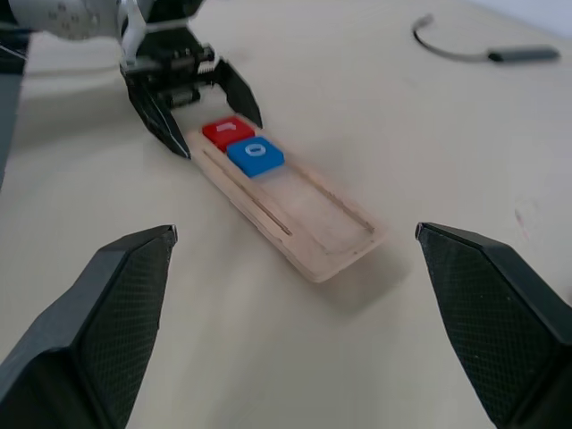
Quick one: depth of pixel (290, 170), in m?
0.252m

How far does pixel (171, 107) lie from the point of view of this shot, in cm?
29.7cm

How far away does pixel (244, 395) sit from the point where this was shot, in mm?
160mm

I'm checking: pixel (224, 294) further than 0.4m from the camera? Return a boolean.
false

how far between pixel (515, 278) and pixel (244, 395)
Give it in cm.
13.2cm

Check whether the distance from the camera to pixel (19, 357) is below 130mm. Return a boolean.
true

